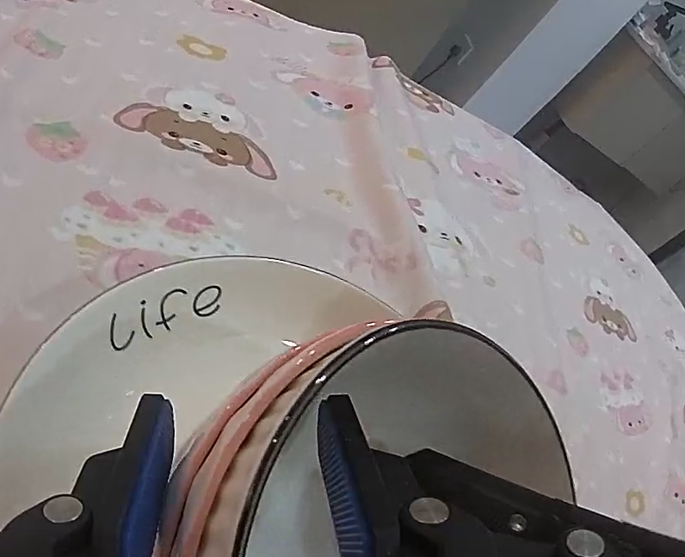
Of pixel [430, 436] and pixel [323, 441], which has the smaller depth? pixel [323, 441]
What distance separates pixel [499, 125] from the camera in cm? Just the number. 161.4
What depth would a depth sensor at the camera report for pixel [638, 193] in cm? Just the number. 218.7
Would you say pixel [4, 481] sits under 20 cm away from the camera? Write 1 for yes and 0 for no. 1
Need the farther of pixel [632, 357] and pixel [172, 58] from the camera. pixel [632, 357]
How far are pixel [632, 357] and pixel [4, 481] from each other in cm? Just the number. 50.1
Pixel [430, 436] and pixel [172, 58]: distance in cm? Just the number. 28.1
Give an estimate of the distance between pixel [323, 441] and pixel [638, 193]. In cm, please. Just the number. 254.0
